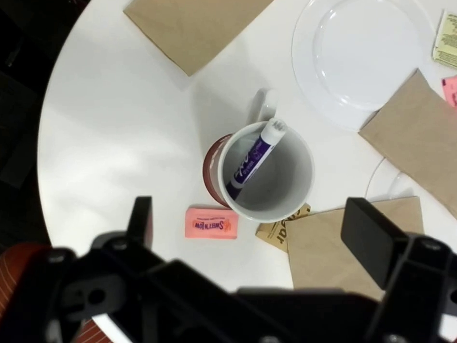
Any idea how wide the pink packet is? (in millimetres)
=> 37
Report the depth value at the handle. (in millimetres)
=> 335
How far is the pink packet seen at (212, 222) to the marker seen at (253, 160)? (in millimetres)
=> 111
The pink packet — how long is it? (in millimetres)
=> 64
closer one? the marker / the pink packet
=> marker
